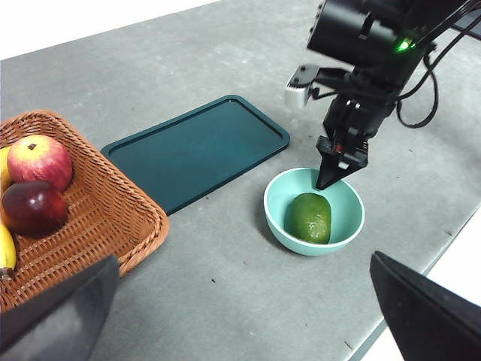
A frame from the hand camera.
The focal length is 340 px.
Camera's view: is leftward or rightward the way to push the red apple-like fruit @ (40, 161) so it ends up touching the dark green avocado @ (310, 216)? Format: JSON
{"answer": "rightward"}

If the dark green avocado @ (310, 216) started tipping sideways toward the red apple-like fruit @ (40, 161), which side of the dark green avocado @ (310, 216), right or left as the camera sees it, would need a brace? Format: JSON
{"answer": "left"}

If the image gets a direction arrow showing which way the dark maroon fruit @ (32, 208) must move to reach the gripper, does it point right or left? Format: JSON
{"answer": "right"}

